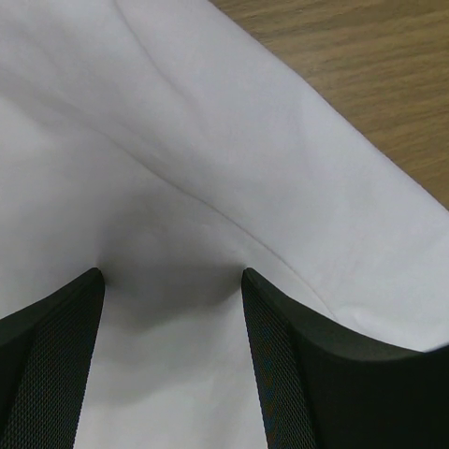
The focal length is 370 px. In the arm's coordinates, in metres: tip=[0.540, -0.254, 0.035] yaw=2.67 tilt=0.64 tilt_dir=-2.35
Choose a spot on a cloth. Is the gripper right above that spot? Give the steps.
Cloth: at (193, 168)
Where the gripper would land: (165, 265)
Error right in the picture ≈ 0.012 m
Error up in the picture ≈ 0.042 m
Picture right, in the arm's axes = (cos(yaw), sin(yaw)) = (cos(2.67), sin(2.67)) = (-0.891, 0.454)
Picture up, in the arm's axes = (-sin(yaw), cos(yaw)) = (-0.454, -0.891)
Move = error right × picture right + error up × picture up = 0.012 × (-0.891, 0.454) + 0.042 × (-0.454, -0.891) = (-0.030, -0.032) m
Target = tip + move = (0.540, -0.254) + (-0.030, -0.032) = (0.510, -0.286) m
Distance to move = √((-0.030)² + (-0.032)²) = 0.044 m
Lined up (within 0.02 m)? 0.044 ≥ 0.02, so no
